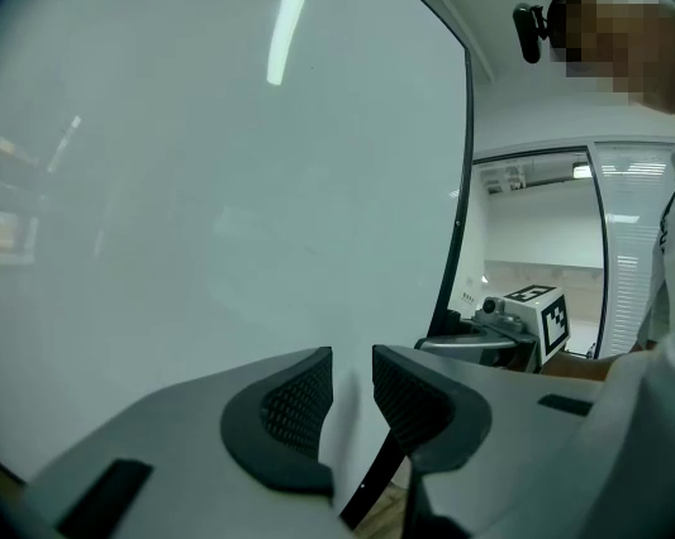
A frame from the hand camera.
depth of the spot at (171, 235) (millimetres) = 68
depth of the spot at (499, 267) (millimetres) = 2457
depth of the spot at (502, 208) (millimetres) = 2387
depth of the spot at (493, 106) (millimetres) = 1026
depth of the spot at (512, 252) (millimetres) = 2197
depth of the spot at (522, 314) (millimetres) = 154
